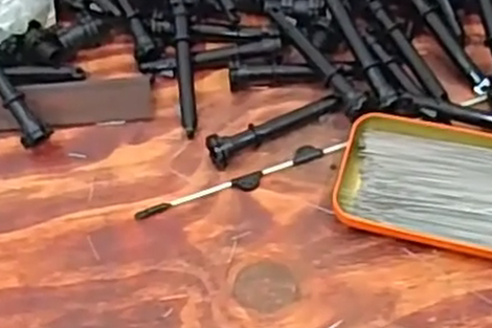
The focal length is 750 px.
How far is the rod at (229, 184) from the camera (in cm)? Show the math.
Edge pixels: (142, 220), (343, 143)
Real size ≈ 13.0 cm
Size in the image = √((343 - 142)² + (220 - 143)²) = 215 px
Distance = focal length · real size / size in the image = 750 · 13.0 / 215 = 45.3 cm
